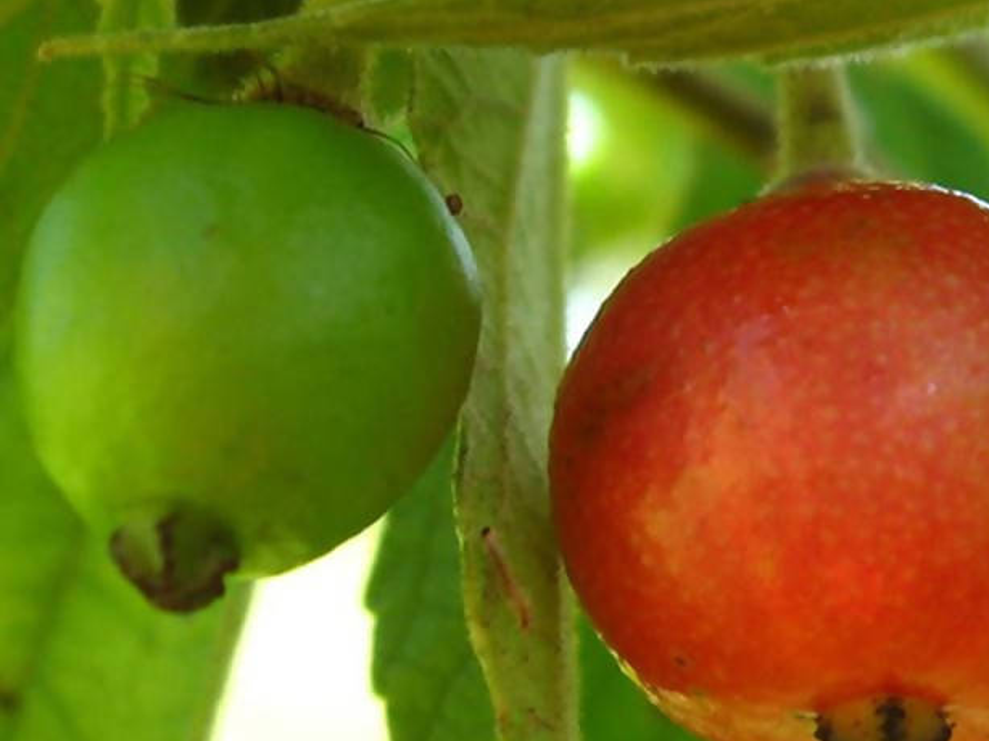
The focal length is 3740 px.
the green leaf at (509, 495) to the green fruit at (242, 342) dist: 9mm
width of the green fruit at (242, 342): 10mm
